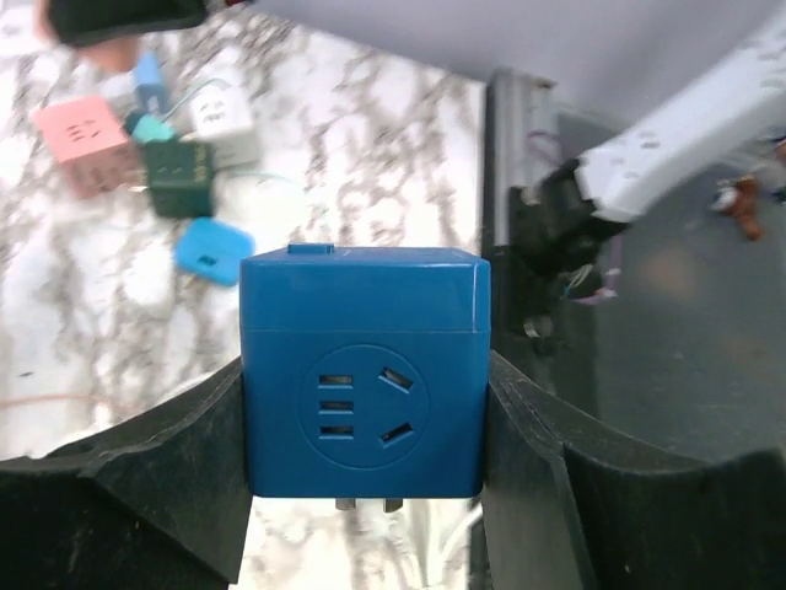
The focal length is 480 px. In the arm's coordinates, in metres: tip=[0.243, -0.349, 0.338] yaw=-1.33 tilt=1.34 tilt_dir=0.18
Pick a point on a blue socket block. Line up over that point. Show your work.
Blue socket block: at (364, 341)
Going straight down, the gripper lands at: (375, 361)
Offset right in the image ≈ -0.011 m
Offset up in the image ≈ -0.010 m, ignoring height (the point only appears above the landing spot because of the viewpoint)
Image right, in the arm's axes = (cos(yaw), sin(yaw)) = (cos(-1.33), sin(-1.33)) = (0.238, -0.971)
Image up, in the arm's axes = (-sin(yaw), cos(yaw)) = (0.971, 0.238)
Move = offset right · image right + offset up · image up = -0.011 · (0.238, -0.971) + (-0.010) · (0.971, 0.238) = (-0.012, 0.008) m
Target = tip + move = (0.243, -0.349) + (-0.012, 0.008) = (0.231, -0.341) m
Length of the move = √((-0.012)² + 0.008²) = 0.014 m
Lined up before the move (within 0.02 m)? 0.014 < 0.02, so yes
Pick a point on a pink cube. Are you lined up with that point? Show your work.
Pink cube: at (89, 141)
Going straight down, the gripper lands at: (375, 361)
Offset right in the image ≈ -0.213 m
Offset up in the image ≈ 0.262 m
Image right, in the arm's axes = (cos(yaw), sin(yaw)) = (cos(-1.33), sin(-1.33)) = (0.238, -0.971)
Image up, in the arm's axes = (-sin(yaw), cos(yaw)) = (0.971, 0.238)
Move = offset right · image right + offset up · image up = -0.213 · (0.238, -0.971) + 0.262 · (0.971, 0.238) = (0.204, 0.269) m
Target = tip + move = (0.243, -0.349) + (0.204, 0.269) = (0.447, -0.080) m
Length of the move = √(0.204² + 0.269²) = 0.338 m
Lined up (within 0.02 m)? 0.338 ≥ 0.02, so no
